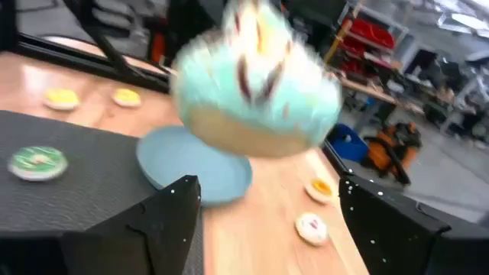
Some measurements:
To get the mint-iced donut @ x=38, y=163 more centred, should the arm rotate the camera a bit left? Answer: Yes
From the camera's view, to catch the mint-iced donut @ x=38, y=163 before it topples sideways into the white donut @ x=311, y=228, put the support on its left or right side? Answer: Right
